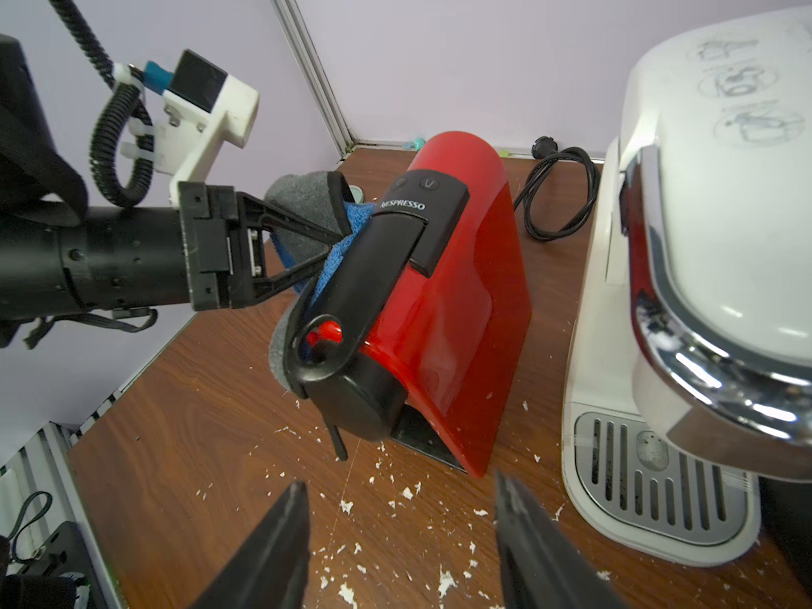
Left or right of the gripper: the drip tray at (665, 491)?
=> Should be right.
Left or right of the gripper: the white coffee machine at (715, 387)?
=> Should be right.
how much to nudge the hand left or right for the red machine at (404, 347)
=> Probably 0.7 cm to the right.
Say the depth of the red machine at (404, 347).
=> Roughly 17.7 cm from the viewpoint.
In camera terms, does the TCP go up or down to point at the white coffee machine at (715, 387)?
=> Needs to go up.
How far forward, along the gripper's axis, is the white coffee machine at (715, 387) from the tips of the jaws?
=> 1.4 cm ahead.
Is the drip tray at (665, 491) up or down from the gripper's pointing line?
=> Move down.
